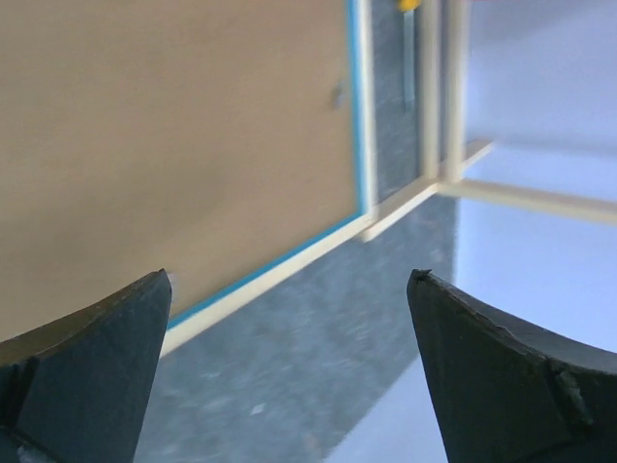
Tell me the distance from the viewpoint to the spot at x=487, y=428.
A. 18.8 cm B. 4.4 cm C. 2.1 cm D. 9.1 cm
D. 9.1 cm

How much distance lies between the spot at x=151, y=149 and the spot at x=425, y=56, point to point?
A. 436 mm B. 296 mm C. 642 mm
B. 296 mm

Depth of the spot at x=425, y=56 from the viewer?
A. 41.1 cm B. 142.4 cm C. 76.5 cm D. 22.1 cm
A. 41.1 cm

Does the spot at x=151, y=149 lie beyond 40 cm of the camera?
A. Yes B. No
B. No

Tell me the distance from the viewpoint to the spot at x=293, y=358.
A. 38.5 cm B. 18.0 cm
A. 38.5 cm

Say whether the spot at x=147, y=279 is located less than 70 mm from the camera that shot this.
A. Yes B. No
B. No

